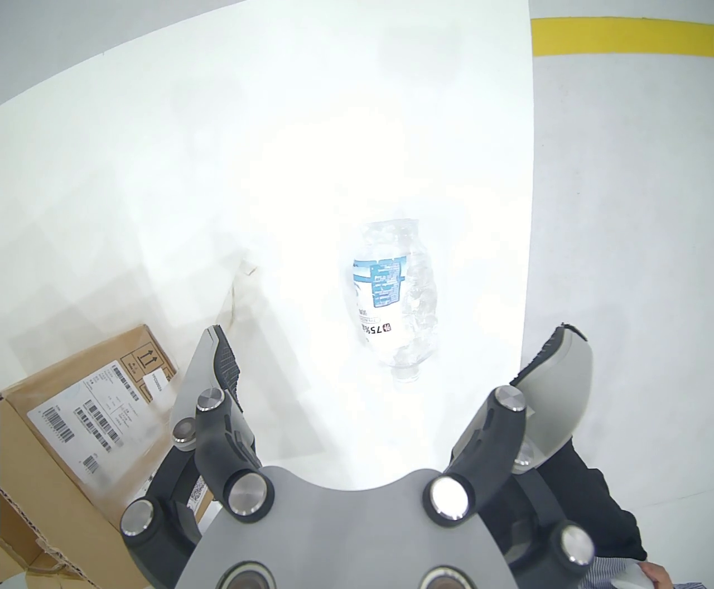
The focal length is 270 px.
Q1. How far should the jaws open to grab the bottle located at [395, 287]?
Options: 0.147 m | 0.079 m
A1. 0.079 m

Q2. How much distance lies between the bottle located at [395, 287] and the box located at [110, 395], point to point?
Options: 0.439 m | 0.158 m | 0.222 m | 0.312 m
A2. 0.312 m

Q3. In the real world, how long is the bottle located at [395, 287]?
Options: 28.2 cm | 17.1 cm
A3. 17.1 cm

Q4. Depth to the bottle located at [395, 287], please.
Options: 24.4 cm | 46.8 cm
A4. 24.4 cm

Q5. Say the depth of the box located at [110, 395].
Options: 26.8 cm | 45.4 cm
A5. 26.8 cm

